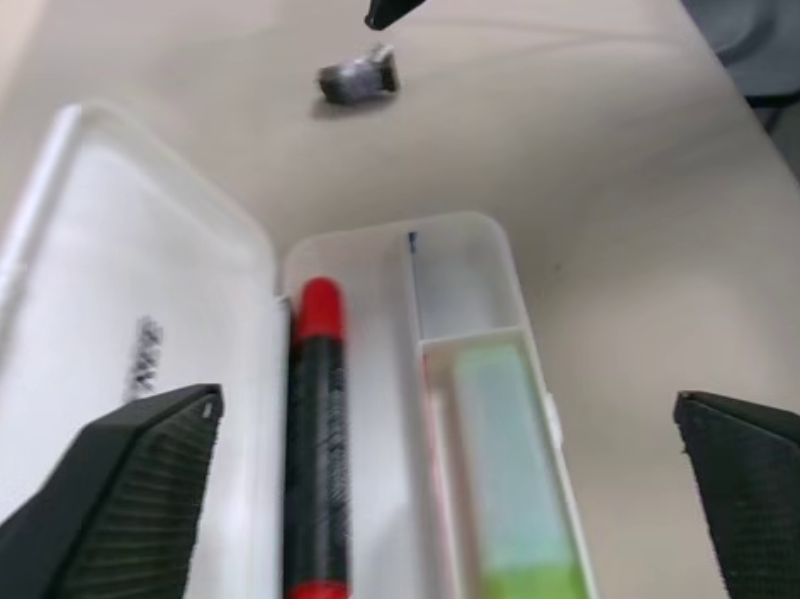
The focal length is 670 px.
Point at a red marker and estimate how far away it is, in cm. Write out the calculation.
Location: (318, 552)
Opposite edges: (287, 447), (345, 447)
Apparent size = 345 - 287 = 58 px
Actual size ~ 1.9 cm
Distance = focal length * actual size / apparent size = 670 * 1.9 / 58 = 21.9 cm
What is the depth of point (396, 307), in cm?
26.3
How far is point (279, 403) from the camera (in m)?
0.237
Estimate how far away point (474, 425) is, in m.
0.227
